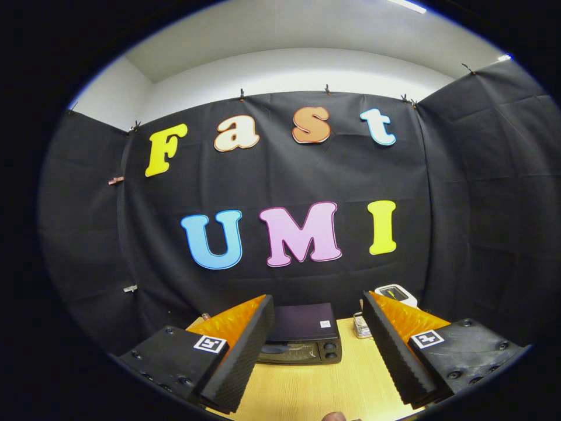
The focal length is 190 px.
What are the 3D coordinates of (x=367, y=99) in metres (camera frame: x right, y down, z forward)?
(0.418, -0.680, 0.742)

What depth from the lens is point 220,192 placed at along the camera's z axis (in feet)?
2.544

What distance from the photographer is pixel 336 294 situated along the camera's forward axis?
2.385 feet

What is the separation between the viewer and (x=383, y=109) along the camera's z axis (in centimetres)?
73.4

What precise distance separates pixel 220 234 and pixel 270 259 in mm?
248

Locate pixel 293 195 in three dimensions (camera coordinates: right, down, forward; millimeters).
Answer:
(51, -68, 748)

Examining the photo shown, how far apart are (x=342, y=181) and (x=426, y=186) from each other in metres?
0.459

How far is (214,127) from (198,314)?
1067 mm

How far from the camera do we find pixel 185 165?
78.5 cm

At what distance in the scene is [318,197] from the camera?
741mm

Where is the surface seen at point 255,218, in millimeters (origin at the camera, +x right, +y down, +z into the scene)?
(-102, 39, 764)

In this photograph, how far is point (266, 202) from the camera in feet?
2.502

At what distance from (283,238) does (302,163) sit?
35.7 cm

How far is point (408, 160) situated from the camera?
28.41 inches

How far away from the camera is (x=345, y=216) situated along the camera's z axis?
73.2 cm

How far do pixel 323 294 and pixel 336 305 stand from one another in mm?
96

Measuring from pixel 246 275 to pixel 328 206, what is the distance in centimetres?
47.8

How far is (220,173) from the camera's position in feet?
2.552
